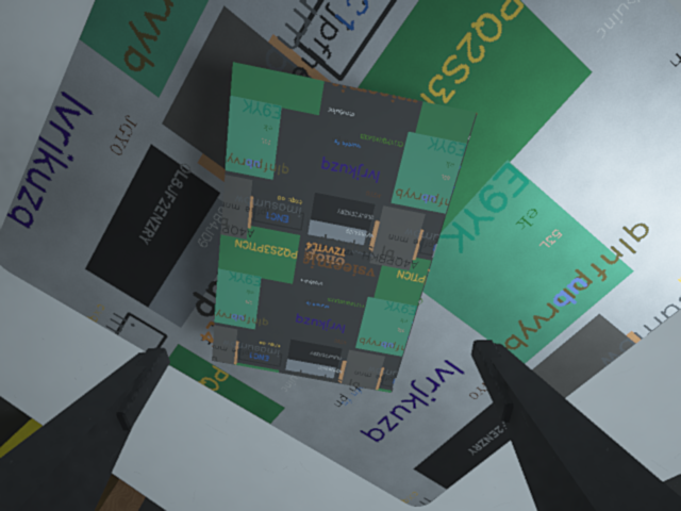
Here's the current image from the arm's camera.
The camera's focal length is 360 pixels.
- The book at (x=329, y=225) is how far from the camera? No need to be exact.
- 213 millimeters
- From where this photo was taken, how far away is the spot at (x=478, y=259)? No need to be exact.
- 249 millimeters
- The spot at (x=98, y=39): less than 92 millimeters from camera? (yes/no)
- no
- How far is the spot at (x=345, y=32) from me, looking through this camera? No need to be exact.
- 204 millimeters
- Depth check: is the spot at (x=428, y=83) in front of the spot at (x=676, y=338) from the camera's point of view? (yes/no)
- yes
